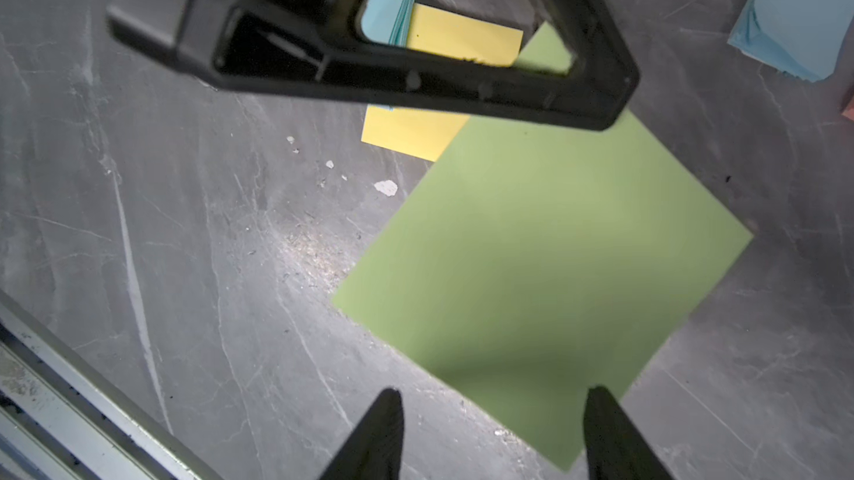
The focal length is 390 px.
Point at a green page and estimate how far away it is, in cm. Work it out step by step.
Position in the image: (555, 246)
Edges: (448, 384), (648, 132)
Apparent size = √((648 − 448)² + (384 − 132)²) = 322 px
Actual size ≈ 7.4 cm
Depth = focal length × actual size ÷ apparent size = 390 × 7.4 ÷ 322 = 9.0 cm
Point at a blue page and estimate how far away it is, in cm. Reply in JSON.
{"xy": [796, 17], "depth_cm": 20.3}
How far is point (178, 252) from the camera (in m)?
0.236
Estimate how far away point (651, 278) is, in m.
0.100
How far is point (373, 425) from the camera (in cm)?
8.0
